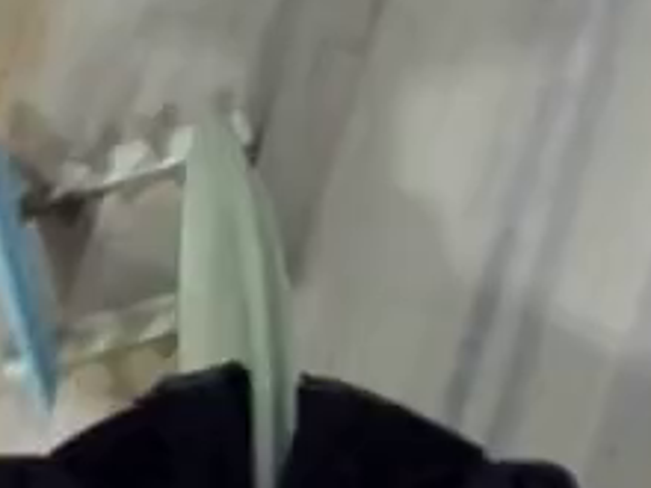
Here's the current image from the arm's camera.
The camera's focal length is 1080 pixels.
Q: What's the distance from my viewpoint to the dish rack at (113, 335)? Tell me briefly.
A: It's roughly 44.8 cm from the lens.
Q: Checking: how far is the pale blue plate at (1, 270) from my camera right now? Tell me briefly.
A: Around 35.4 cm.
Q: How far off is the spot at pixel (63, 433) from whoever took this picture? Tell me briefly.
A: Close to 46.3 cm.
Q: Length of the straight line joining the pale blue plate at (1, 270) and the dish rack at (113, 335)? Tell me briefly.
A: Just about 10.0 cm.
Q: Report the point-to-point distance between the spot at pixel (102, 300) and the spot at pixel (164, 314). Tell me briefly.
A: Roughly 3.4 cm in a straight line.
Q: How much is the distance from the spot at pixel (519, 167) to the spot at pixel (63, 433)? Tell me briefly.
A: 23.0 cm or so.
